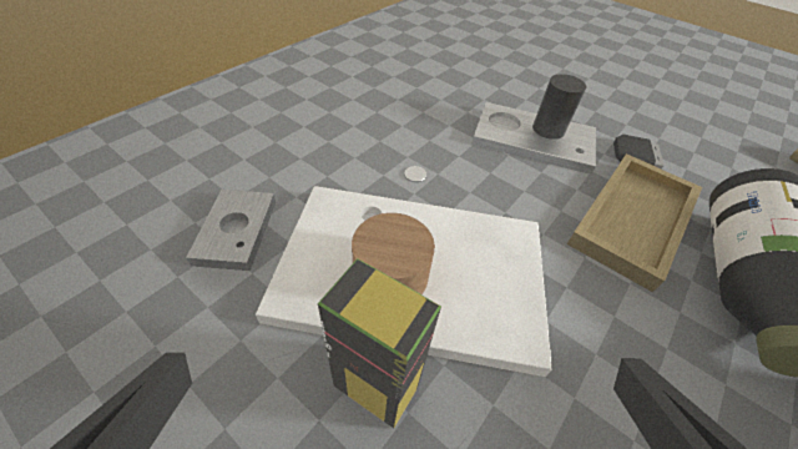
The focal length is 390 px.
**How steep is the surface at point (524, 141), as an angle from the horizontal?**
2°

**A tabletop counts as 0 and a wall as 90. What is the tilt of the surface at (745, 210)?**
56°

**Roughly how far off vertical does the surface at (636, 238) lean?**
90°

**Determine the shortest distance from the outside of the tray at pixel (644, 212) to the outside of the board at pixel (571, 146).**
1.5 cm

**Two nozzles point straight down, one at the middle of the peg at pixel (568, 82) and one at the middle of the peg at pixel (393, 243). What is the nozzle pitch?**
22.9 cm

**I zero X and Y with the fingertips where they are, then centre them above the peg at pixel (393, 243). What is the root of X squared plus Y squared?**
10.7 cm

